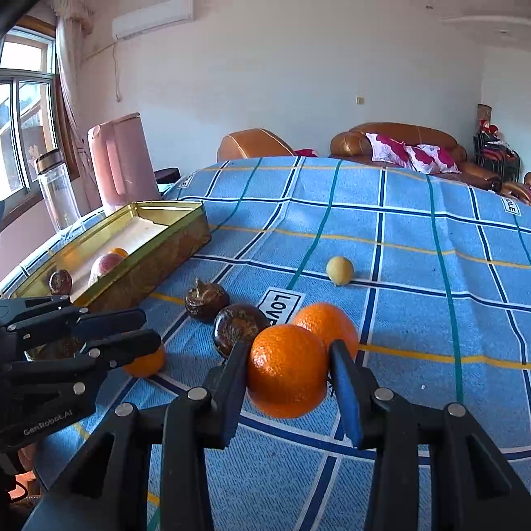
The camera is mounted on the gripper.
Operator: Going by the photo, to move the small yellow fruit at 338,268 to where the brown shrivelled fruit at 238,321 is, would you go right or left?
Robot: Left.
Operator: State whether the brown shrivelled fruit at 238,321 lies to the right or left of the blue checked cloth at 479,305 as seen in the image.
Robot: Left.
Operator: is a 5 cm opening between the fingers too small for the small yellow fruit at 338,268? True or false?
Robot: False.
